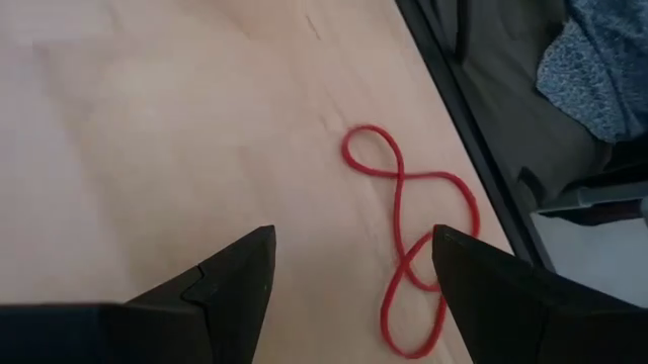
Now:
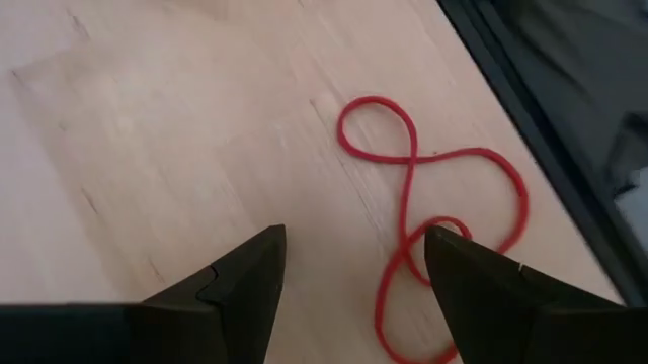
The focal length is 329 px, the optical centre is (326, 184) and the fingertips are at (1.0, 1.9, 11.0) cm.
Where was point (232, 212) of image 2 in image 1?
[247, 210]
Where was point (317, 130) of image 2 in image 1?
[325, 144]
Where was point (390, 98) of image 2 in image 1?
[383, 128]
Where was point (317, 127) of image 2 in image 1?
[325, 141]
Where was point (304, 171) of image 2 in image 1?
[313, 177]
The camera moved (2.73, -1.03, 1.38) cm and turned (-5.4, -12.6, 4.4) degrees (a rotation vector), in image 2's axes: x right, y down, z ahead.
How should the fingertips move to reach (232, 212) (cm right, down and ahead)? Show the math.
Same point in image 1: (247, 210)
Lens distortion: small
With the camera's turn undone = (247, 210) rotated by (5.4, 12.6, -4.4) degrees = (322, 182)
Parallax in x = 322 − 232 = 90 px
Pixels from centre = 322 − 326 = -4 px
Depth = (focal length × move right − pixels from centre × move ahead) / parallax = (329 × 2.73 − (-4) × 1.38) / 90 = (898.17 − (-5.52)) / 90 = 903.69 / 90 = 10.0 cm
Right of the camera = (x − centre x) × depth / focal length = (232 − 326) × 10.0 / 329 = -2.9 cm
Down from the camera = (y − centre y) × depth / focal length = (212 − 184) × 10.0 / 329 = 0.9 cm
Offset = (right, down, depth) − fingertips = (-2.9, 0.9, 10.0) − (1.0, 1.9, 11.0) = (-3.9, -1.0, -1.0) cm
Is that point where the fingertips would close? maybe
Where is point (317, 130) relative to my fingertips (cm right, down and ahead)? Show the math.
Same point in image 1: (325, 144)
Lens distortion: small
With the camera's turn undone = (325, 144) rotated by (5.4, 12.6, -4.4) degrees = (395, 108)
Parallax in x = 395 − 317 = 78 px
Pixels from centre = 395 − 326 = 69 px
Depth = (focal length × move right − pixels from centre × move ahead) / parallax = (329 × 2.73 − 69 × 1.38) / 78 = (898.17 − 95.22) / 78 = 802.95 / 78 = 10.3 cm
Right of the camera = (x − centre x) × depth / focal length = (317 − 326) × 10.3 / 329 = -0.3 cm
Down from the camera = (y − centre y) × depth / focal length = (130 − 184) × 10.3 / 329 = -1.7 cm
Offset = (right, down, depth) − fingertips = (-0.3, -1.7, 10.3) − (1.0, 1.9, 11.0) = (-1.3, -3.6, -0.7) cm
Is that point where the fingertips would close? no
